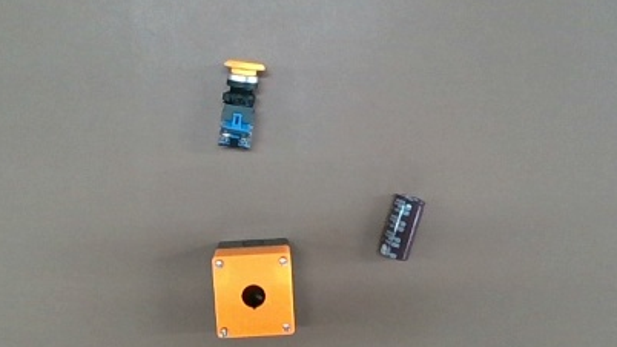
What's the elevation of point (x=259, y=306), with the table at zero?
6.2 cm
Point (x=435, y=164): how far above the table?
0.0 cm
